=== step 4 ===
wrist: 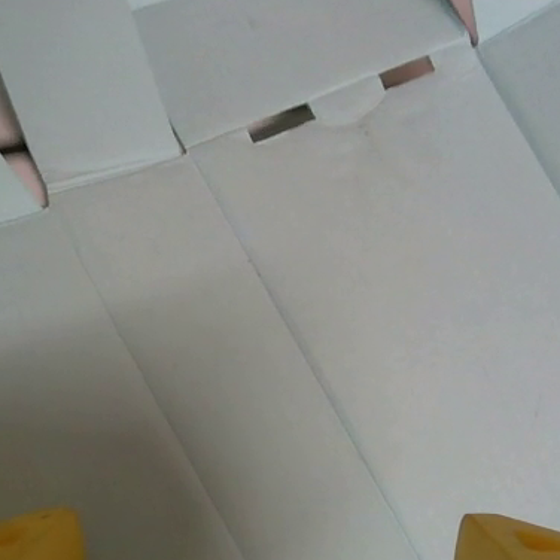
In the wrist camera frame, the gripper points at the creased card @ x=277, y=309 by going up.
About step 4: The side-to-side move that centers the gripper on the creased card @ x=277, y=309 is 3 mm to the right.
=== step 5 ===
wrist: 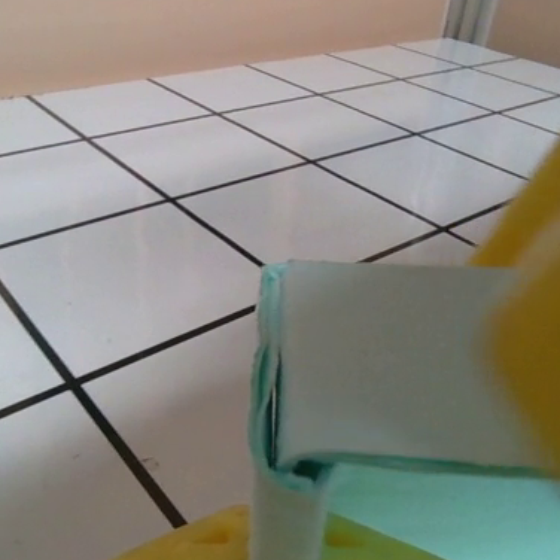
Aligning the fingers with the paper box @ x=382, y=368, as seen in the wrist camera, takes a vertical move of 43 mm up.
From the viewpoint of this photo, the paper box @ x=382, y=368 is 57 mm away.
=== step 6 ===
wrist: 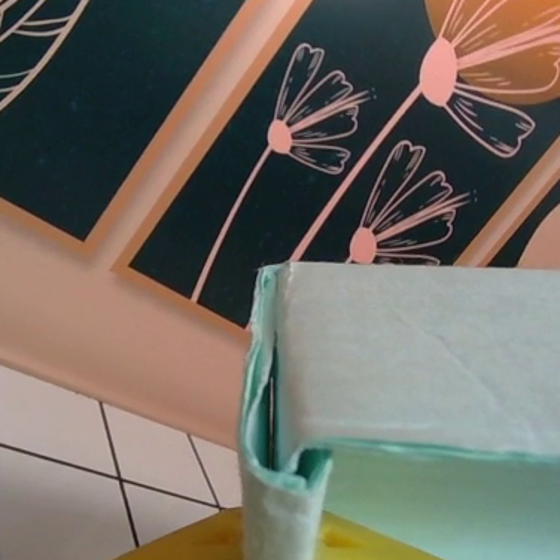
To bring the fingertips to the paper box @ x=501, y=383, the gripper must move 20 mm to the right, 44 mm up and 24 mm back.
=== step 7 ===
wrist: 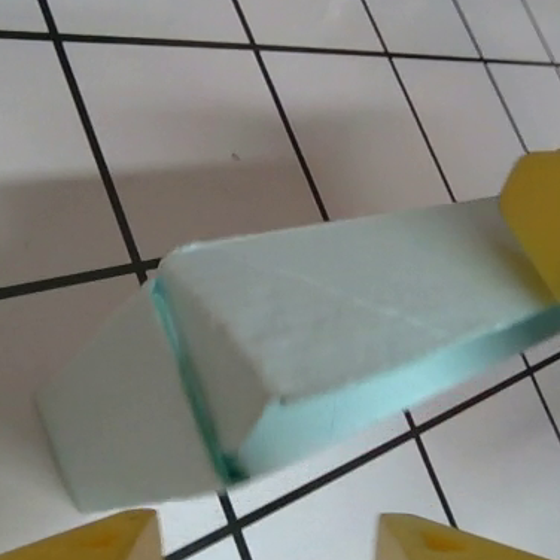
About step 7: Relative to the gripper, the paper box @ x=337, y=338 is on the right.
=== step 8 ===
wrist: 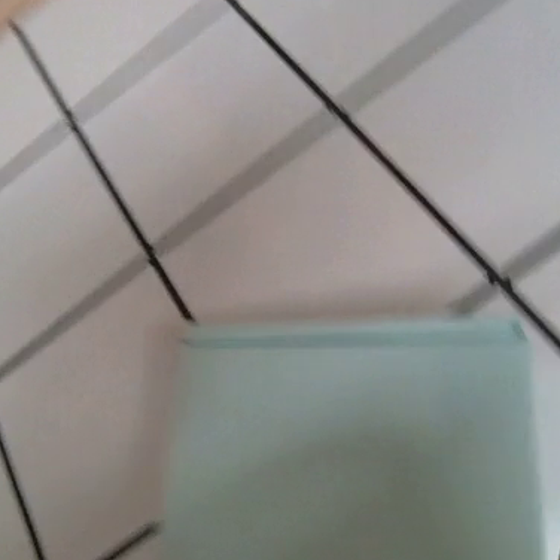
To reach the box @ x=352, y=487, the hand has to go right.
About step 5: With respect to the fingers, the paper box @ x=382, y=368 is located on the right.
